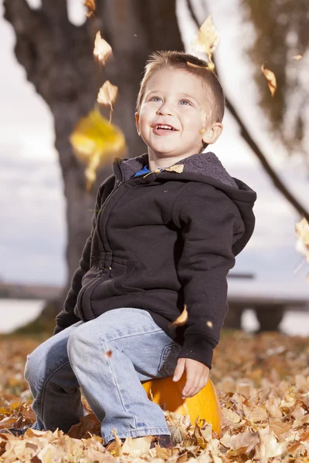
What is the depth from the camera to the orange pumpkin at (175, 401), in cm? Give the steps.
Opposite edges: (142, 383), (221, 417)
Actual size across the view ≈ 37.9 cm
Apparent size = √((221 − 142)² + (417 − 383)²) = 86 px
Focal length ≈ 660 px
Depth = focal length × actual size ÷ apparent size = 660 × 37.9 ÷ 86 = 290.9 cm
